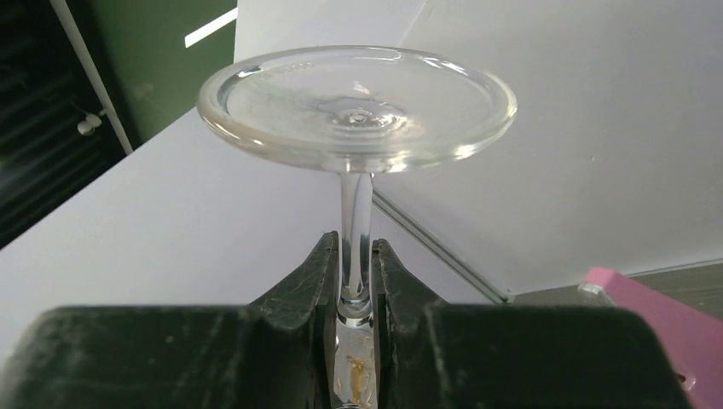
> From this vantage point, how far off is the surface at (x=26, y=239) (centimeters)? Roughly is fine.
Looks like 70 centimeters.
> Depth to the surface at (x=620, y=259), please. Answer in centimeters. Roughly is fine.
67 centimeters.
> Tell me how far into the scene the surface at (x=326, y=307) sits, measured from the camera. Answer in centimeters. Roughly is fine.
Close to 8 centimeters.
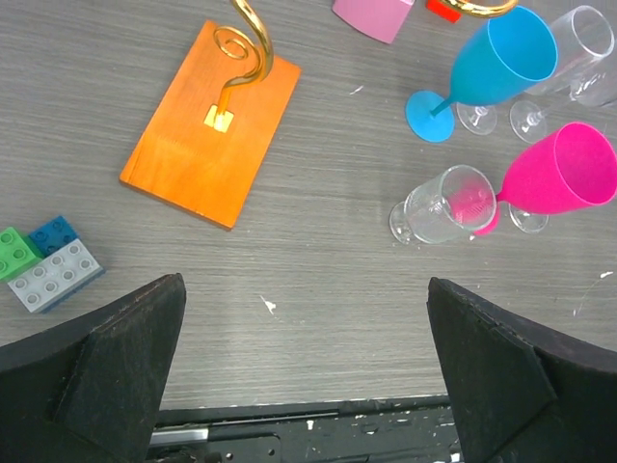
> From this vantage point, how far off is the surface at (x=358, y=144) (centimeters)? Roughly is fine.
Looks like 51 centimeters.
> Depth to the surface at (x=592, y=401), please. Answer in centimeters. Roughly is fine.
6 centimeters.
> Tell me how far into the scene the surface at (x=429, y=407) sits, measured from the camera. Answer in centimeters. Roughly is fine.
Close to 47 centimeters.
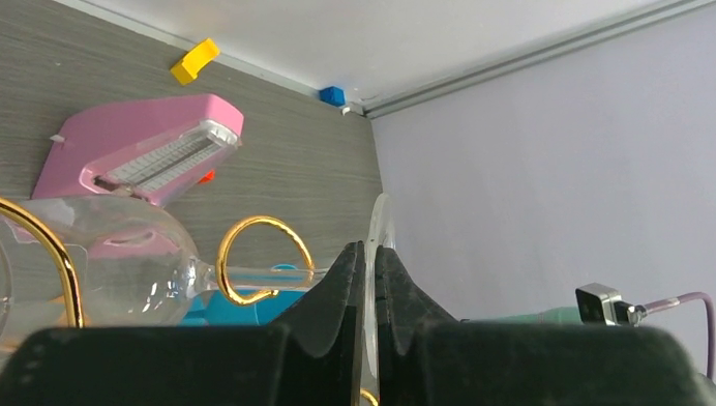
> From this vantage point, how far off is the surface at (x=427, y=176) (centimeters)? Roughly is fine.
Looks like 101 centimeters.
> Depth to the surface at (x=2, y=77), please. Answer in centimeters. Roughly is fine.
42 centimeters.
> Tell me how far into the scene the surface at (x=112, y=36) sits, measured from the camera. Answer in centimeters. Roughly is fine.
Close to 52 centimeters.
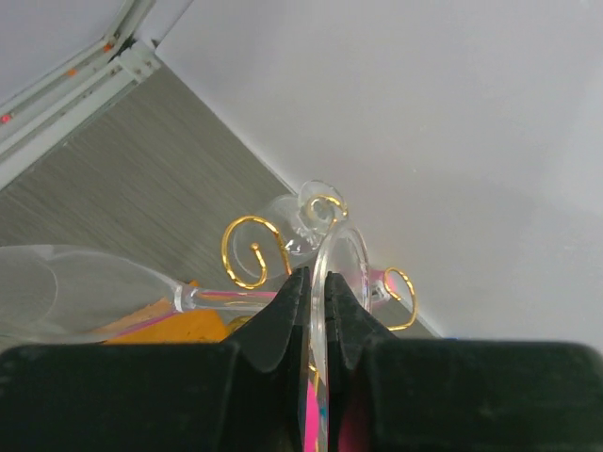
> From this vantage point, how far off is the surface at (x=275, y=170) (centimeters)? Roughly is fine.
Looks like 81 centimeters.
> Depth to the surface at (x=252, y=106), please. Answer in centimeters. Roughly is fine.
73 centimeters.
> Tell me how far into the scene the surface at (x=268, y=96) sits, measured from the camera. Answer in centimeters. Roughly is fine.
Close to 71 centimeters.
